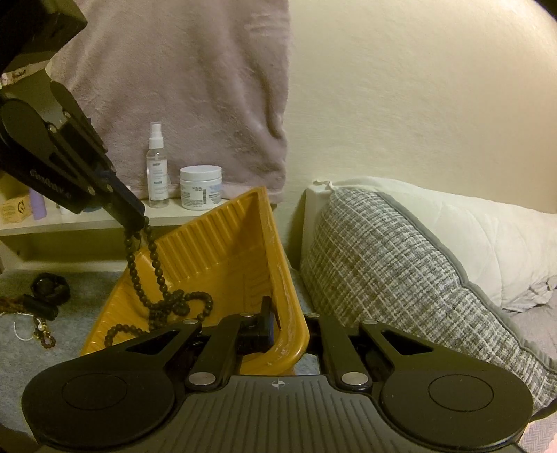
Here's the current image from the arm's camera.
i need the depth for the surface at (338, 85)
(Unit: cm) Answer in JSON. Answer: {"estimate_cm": 42.0}
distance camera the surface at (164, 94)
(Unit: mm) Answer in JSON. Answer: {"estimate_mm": 329}
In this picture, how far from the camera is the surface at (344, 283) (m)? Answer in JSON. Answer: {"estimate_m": 0.282}
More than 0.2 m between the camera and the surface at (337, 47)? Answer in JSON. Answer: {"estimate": true}
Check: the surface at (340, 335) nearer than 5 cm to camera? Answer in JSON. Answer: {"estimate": false}
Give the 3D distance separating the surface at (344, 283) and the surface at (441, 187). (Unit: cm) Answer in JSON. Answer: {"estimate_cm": 49.1}
